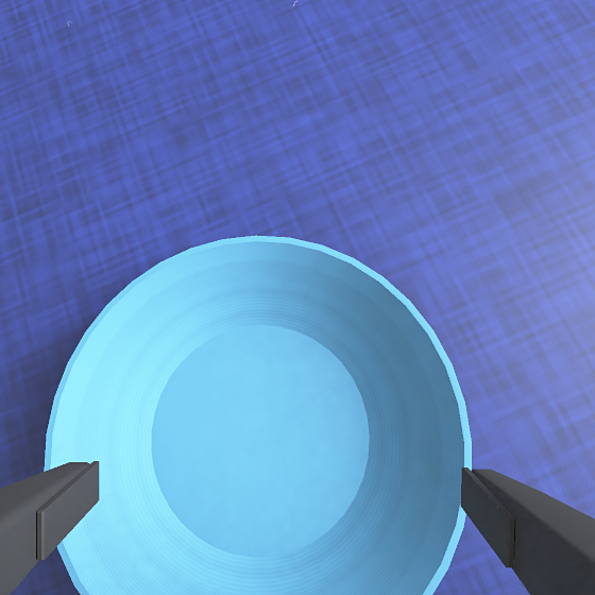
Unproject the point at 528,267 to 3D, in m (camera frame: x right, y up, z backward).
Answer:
(0.117, 0.015, -0.216)

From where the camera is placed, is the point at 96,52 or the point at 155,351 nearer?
the point at 155,351

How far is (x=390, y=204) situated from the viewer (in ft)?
0.760

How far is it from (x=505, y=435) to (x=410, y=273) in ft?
0.291

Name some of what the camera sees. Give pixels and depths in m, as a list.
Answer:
- plate (262,430): 0.207 m

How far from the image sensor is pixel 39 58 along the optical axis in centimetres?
27.9

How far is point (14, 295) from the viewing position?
241 millimetres

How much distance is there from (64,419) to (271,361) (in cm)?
10.0

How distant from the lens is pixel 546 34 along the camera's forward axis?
246 millimetres

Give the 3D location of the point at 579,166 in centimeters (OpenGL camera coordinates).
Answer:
(15.0, 7.0, -22.6)

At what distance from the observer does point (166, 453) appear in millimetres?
209

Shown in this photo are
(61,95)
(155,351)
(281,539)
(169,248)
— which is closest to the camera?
(281,539)

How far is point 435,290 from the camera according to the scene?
0.218m

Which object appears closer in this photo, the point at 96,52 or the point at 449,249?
the point at 449,249

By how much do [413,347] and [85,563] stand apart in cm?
17.1

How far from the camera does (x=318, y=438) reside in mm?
203

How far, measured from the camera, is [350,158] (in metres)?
0.240

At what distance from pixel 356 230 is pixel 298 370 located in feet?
0.266
